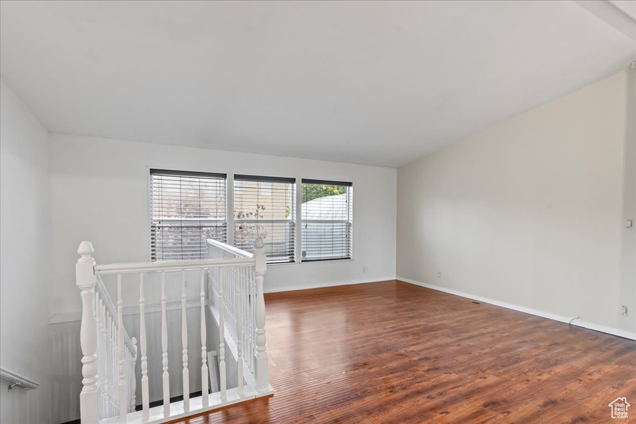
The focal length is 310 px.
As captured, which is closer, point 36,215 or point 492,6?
point 492,6

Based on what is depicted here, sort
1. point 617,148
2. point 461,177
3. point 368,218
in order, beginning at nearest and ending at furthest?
point 617,148
point 461,177
point 368,218

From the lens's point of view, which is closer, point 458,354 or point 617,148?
point 458,354

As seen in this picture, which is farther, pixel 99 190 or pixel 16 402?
pixel 99 190

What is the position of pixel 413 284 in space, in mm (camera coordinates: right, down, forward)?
(1807, 1377, 5781)

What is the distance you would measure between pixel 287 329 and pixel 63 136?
142 inches

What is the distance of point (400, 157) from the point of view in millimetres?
5648

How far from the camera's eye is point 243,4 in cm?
211

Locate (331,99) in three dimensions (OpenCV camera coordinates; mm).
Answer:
(160, -1291, 3482)

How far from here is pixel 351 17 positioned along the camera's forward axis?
232cm

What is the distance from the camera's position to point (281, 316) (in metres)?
3.91

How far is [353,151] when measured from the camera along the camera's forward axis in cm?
512

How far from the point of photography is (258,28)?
7.73 feet

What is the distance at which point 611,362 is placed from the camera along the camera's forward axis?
2.71 m

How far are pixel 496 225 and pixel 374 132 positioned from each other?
2.26 m

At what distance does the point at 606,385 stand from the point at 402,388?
1580 mm

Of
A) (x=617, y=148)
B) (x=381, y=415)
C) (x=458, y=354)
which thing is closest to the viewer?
(x=381, y=415)

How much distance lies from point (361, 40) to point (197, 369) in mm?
4698

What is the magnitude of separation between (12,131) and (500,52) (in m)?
4.52

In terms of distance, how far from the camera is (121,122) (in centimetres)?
361

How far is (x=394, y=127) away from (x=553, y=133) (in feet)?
6.49

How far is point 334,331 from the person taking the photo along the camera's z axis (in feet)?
11.1

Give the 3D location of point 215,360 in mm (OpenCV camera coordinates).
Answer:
(-1270, 1853, 3791)
